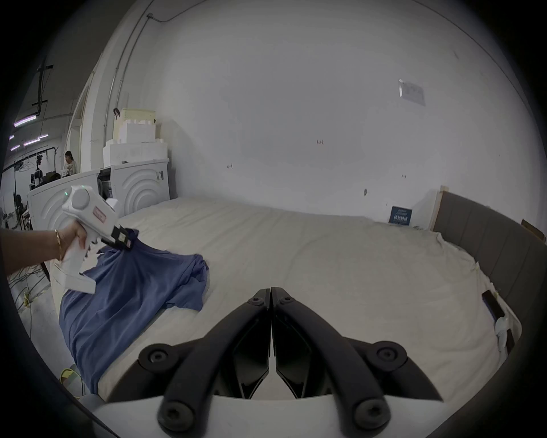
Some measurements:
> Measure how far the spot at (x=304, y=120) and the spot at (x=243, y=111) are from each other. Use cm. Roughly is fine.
approx 45 cm
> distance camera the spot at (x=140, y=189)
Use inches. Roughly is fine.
That's 37 in.
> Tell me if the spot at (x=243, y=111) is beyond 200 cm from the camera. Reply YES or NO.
NO.
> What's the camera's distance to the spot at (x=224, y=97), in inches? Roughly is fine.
Looks like 39 in.
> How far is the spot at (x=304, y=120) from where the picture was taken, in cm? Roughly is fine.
Around 91 cm.
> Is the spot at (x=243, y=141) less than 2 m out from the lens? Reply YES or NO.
YES.
